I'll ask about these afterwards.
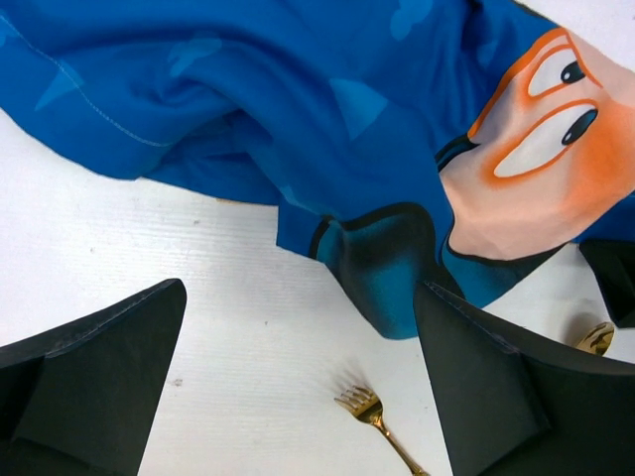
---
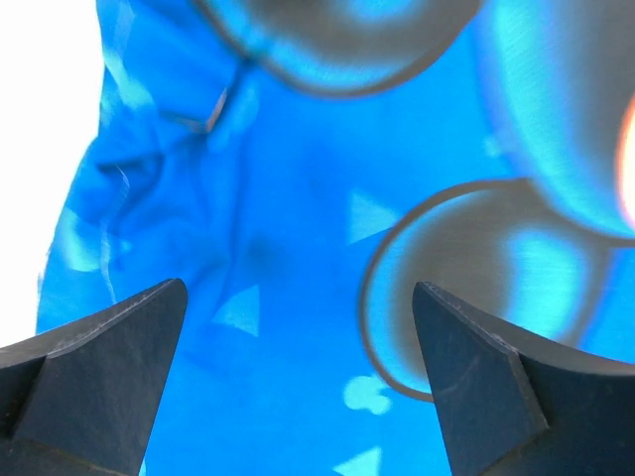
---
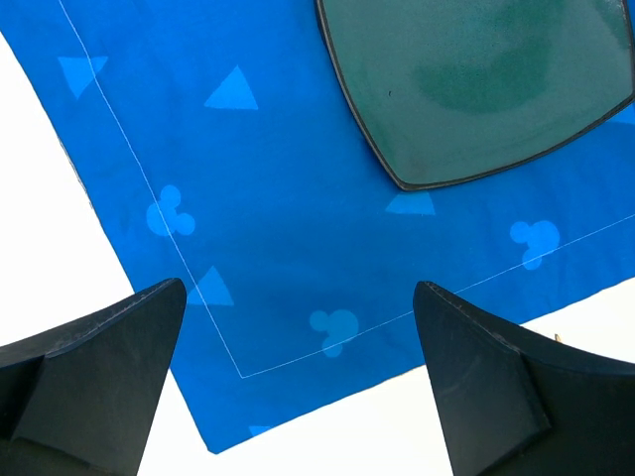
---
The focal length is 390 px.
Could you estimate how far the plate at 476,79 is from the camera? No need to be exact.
0.25 m

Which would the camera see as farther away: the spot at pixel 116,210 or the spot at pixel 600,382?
the spot at pixel 116,210

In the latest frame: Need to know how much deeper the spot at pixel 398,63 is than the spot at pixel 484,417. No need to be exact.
0.16 m

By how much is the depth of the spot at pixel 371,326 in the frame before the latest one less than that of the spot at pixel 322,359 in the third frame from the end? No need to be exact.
0.07 m

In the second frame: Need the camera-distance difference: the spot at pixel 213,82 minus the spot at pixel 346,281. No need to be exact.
-0.04 m

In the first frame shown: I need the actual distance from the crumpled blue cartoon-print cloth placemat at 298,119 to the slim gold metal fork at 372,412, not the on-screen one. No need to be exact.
0.25 m

